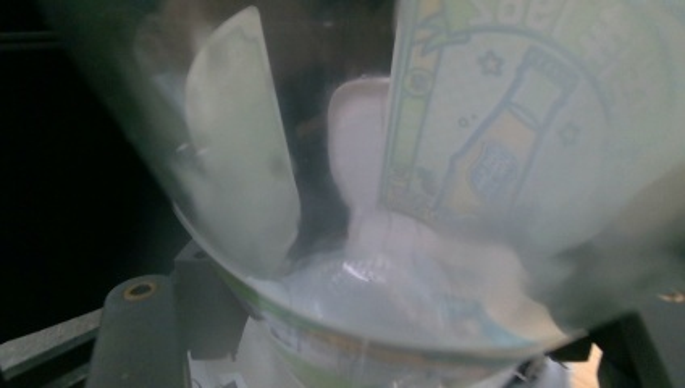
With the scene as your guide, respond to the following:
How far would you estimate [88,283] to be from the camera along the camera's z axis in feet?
4.032

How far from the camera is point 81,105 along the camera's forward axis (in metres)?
1.008

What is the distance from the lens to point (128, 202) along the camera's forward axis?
1195 mm

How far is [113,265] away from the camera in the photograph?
4.109 feet

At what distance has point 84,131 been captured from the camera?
3.412 ft

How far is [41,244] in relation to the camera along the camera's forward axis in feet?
3.603

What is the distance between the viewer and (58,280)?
1.170m
